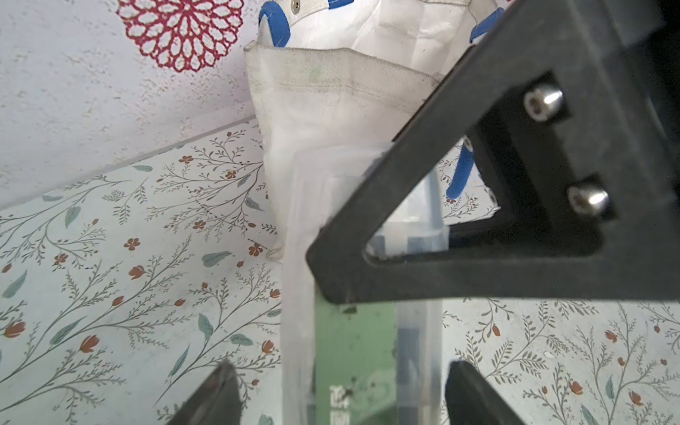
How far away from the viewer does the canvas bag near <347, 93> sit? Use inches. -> 9.0 in
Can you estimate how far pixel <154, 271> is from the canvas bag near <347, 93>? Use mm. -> 284 mm
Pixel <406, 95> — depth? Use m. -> 0.209 m
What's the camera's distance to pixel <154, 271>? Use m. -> 0.371 m
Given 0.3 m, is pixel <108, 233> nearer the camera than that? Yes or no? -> No
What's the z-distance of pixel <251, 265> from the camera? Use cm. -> 38.2 cm
